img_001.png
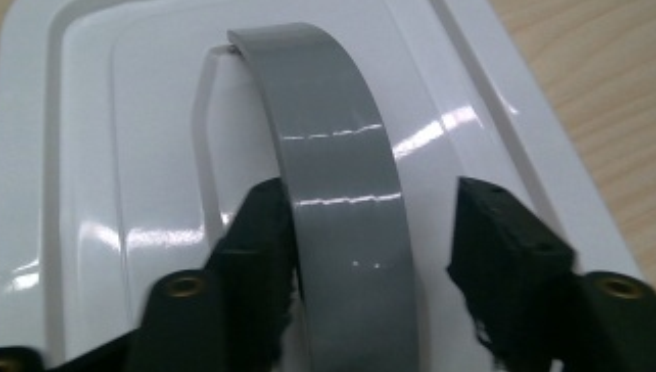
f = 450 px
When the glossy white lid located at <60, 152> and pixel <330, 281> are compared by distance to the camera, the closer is pixel <330, 281>.
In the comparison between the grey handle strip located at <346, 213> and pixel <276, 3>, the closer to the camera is the grey handle strip located at <346, 213>.
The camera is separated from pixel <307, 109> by 9.9 cm.
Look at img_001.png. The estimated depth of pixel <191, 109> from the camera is 14.9 cm.
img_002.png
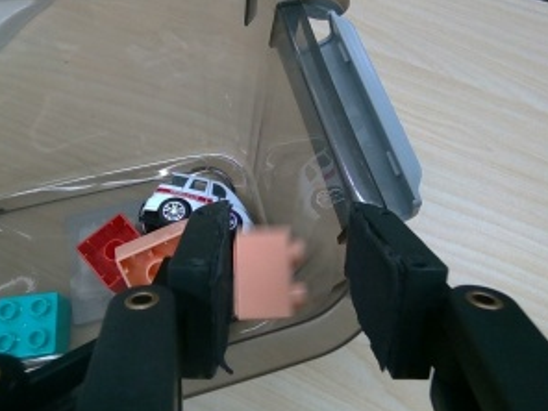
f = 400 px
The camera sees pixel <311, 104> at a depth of 14.9 cm.
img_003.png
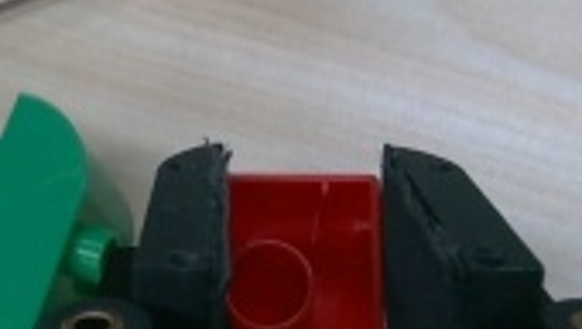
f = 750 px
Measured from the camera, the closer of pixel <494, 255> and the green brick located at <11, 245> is pixel <494, 255>.
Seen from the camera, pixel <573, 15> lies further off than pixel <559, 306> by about 9.3 cm.
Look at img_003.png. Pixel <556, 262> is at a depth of 14.7 cm.
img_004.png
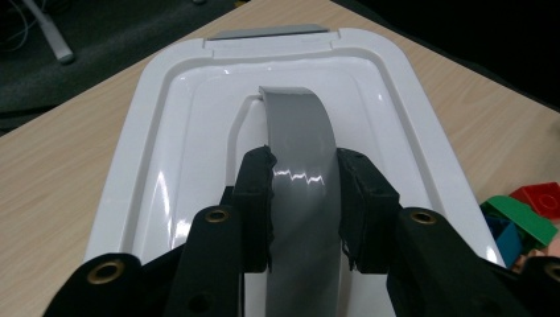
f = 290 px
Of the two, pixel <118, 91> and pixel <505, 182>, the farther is pixel <118, 91>.
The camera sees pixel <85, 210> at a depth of 27.7 cm.
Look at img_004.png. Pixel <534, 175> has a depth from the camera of 27.9 cm.
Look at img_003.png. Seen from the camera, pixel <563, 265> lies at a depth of 14.7 cm.
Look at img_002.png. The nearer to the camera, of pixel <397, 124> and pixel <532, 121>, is pixel <397, 124>.
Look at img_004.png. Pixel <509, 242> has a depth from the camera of 22.2 cm.
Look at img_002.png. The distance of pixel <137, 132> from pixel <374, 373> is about 20.4 cm.
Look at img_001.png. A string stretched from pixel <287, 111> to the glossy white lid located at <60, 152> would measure 8.7 cm.
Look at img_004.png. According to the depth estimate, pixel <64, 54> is 136.2 cm from the camera.
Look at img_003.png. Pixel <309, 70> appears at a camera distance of 16.7 cm.
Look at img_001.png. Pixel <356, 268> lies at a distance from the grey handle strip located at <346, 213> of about 1.1 cm.
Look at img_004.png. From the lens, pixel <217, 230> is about 6.6 cm away.
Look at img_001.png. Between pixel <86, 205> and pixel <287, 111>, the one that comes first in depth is pixel <287, 111>.
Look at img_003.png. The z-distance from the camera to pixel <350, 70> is 16.7 cm.
